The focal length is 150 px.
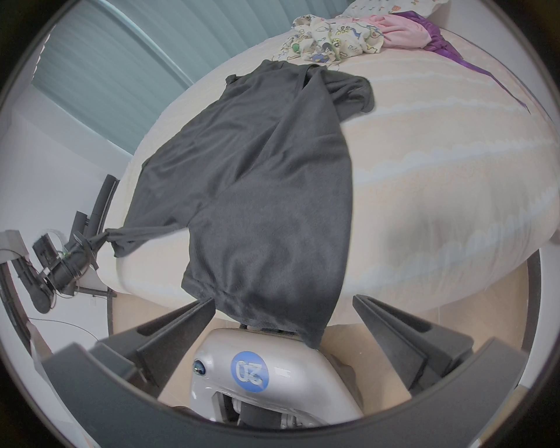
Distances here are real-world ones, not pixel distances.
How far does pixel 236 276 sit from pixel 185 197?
0.481 ft

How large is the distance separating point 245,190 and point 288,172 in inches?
1.84

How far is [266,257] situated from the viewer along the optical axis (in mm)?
115

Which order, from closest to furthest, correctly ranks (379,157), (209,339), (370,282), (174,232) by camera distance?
(370,282), (379,157), (174,232), (209,339)

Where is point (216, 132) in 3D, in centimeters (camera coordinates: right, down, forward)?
(-10.8, -15.6, 22.3)

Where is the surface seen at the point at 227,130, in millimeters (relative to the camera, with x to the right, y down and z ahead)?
(-83, -149, 210)

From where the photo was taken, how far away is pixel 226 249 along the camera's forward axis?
0.443 ft

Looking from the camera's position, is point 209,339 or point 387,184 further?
point 209,339

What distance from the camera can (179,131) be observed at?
0.330m

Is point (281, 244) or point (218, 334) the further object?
point (218, 334)

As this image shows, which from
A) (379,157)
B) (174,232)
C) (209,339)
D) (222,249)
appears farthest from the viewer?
(209,339)

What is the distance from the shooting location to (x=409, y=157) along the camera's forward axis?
0.316ft

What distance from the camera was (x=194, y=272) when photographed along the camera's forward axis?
0.468ft

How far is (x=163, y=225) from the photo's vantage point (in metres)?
0.201

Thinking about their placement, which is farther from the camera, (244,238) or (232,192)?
(232,192)

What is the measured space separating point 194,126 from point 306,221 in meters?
0.363

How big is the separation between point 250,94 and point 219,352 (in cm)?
55.3

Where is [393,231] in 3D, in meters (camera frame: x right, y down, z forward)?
(0.079, 0.005, 0.090)

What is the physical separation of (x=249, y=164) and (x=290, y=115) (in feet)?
0.237

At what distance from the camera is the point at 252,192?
0.141 m

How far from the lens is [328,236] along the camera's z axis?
100 mm

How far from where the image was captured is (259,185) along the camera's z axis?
0.140m

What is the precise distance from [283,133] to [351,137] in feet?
0.233
